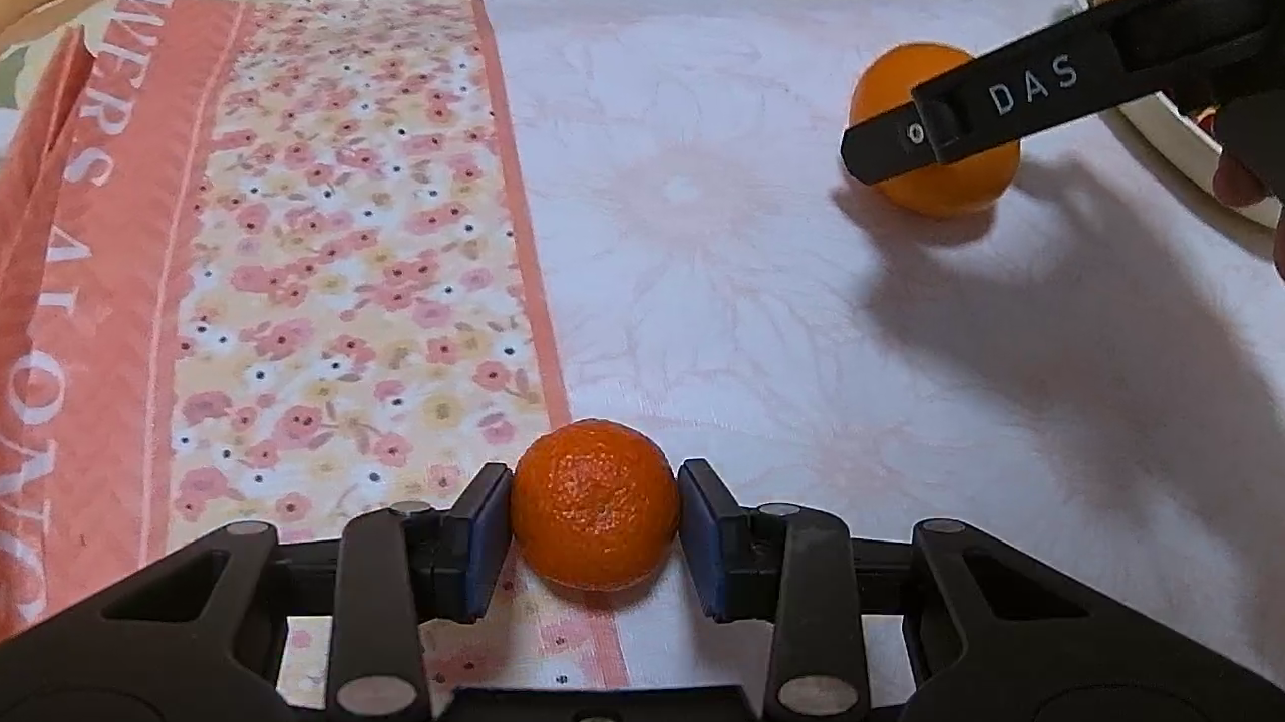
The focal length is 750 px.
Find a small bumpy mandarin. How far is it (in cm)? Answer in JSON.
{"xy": [595, 505], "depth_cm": 13.8}
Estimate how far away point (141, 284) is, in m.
0.204
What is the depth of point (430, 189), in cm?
23.0
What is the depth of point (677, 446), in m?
0.186
